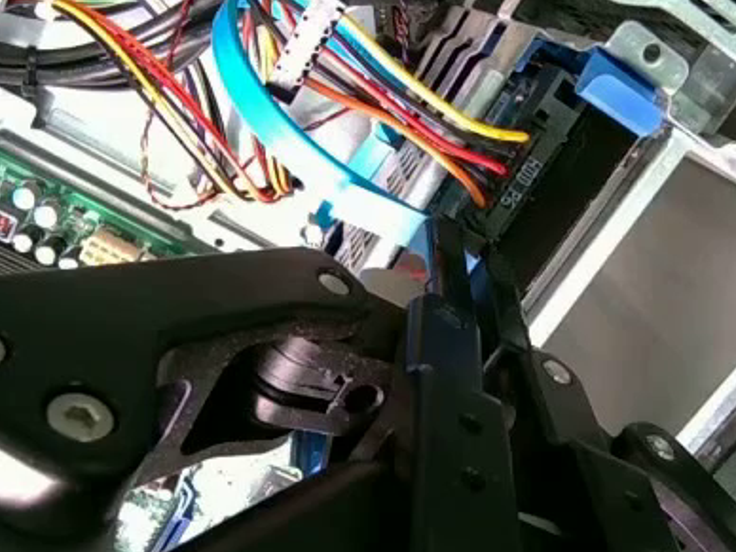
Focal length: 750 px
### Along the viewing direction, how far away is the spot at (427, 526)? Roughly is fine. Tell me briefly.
Along the camera's viewing axis, the spot at (427, 526) is 7 cm out.

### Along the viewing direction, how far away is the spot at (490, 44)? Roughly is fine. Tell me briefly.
Along the camera's viewing axis, the spot at (490, 44) is 19 cm out.

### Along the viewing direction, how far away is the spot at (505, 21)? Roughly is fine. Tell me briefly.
Along the camera's viewing axis, the spot at (505, 21) is 18 cm out.

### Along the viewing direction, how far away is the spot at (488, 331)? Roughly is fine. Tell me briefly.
Along the camera's viewing axis, the spot at (488, 331) is 13 cm out.

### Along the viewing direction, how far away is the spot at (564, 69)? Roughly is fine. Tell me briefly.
Along the camera's viewing axis, the spot at (564, 69) is 15 cm out.

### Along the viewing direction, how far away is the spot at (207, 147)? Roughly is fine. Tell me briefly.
Along the camera's viewing axis, the spot at (207, 147) is 22 cm out.

